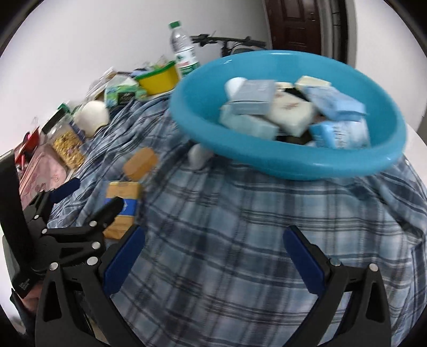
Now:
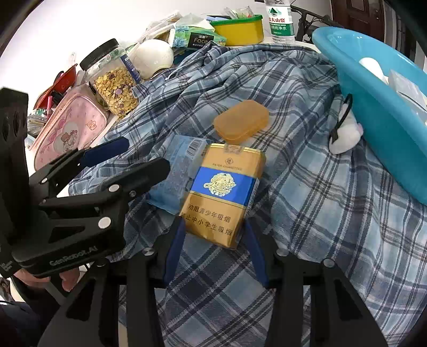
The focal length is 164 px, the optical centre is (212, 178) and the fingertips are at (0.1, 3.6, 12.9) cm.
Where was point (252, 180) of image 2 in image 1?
[135, 200]
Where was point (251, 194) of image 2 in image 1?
[137, 209]
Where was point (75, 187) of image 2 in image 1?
[50, 224]
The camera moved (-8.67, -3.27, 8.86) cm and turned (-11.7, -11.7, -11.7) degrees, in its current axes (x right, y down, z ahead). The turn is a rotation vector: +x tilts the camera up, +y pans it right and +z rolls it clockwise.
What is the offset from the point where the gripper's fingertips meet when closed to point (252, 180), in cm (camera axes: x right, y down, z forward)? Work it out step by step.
Same point in image 1: (135, 200)
Lens distortion: too large to triangulate
Estimated depth: about 11.4 cm
Right of the camera = (x - centre x) * depth / focal length = (252 - 212) * 11.4 / 164 = 2.8 cm
Down from the camera = (y - centre y) * depth / focal length = (180 - 178) * 11.4 / 164 = 0.1 cm
Offset = (right, down, depth) - fingertips = (2.8, 0.1, 11.4) - (0.1, 3.6, 12.9) = (2.7, -3.5, -1.5) cm
If I closed now, would that point be between the fingertips? no
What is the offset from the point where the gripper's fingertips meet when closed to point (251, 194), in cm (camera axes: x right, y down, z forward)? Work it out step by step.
Same point in image 1: (137, 209)
Lens distortion: too large to triangulate
Estimated depth: about 11.4 cm
Right of the camera = (x - centre x) * depth / focal length = (251 - 212) * 11.4 / 164 = 2.7 cm
Down from the camera = (y - centre y) * depth / focal length = (194 - 178) * 11.4 / 164 = 1.1 cm
Offset = (right, down, depth) - fingertips = (2.7, 1.1, 11.4) - (0.1, 3.6, 12.9) = (2.6, -2.5, -1.5) cm
If I closed now, would that point be between the fingertips? no
